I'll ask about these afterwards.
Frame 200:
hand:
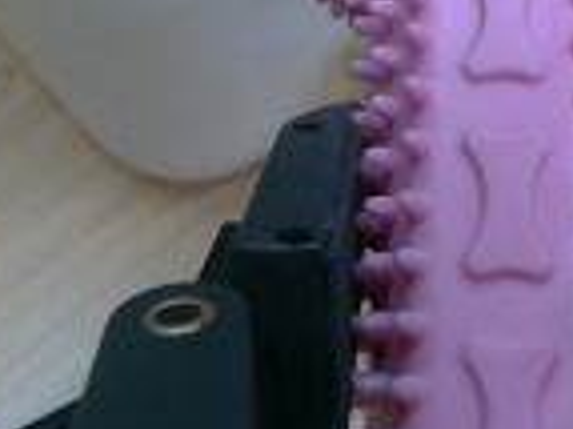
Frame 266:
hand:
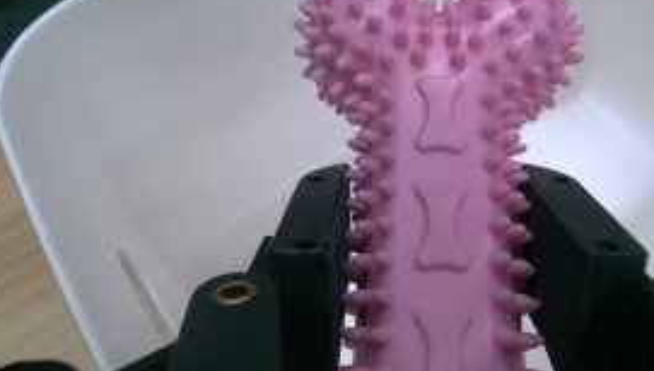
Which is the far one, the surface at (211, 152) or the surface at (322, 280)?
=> the surface at (211, 152)
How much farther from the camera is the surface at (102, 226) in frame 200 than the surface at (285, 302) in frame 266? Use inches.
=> 7.1 inches
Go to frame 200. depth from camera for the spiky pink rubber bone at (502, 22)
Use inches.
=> about 3.4 inches
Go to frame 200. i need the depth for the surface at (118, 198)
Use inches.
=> about 10.3 inches
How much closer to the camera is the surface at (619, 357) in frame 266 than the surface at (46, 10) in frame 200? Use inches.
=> 4.8 inches
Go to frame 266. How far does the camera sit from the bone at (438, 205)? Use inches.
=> about 3.2 inches
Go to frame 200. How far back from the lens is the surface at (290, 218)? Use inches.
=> about 3.1 inches
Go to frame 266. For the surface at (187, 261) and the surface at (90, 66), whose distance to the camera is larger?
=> the surface at (187, 261)
